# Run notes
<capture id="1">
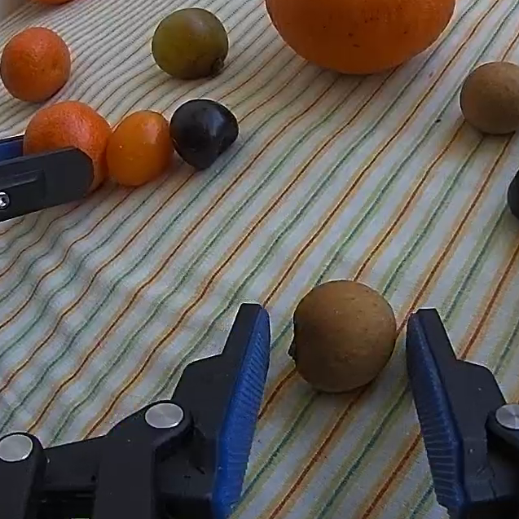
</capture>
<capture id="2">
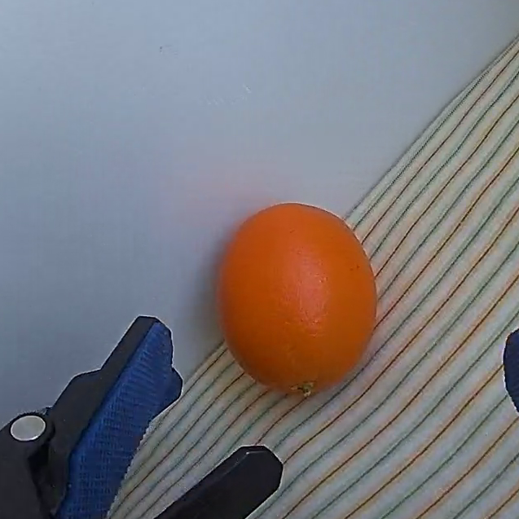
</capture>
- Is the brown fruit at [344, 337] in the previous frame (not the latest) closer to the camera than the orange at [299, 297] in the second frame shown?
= yes
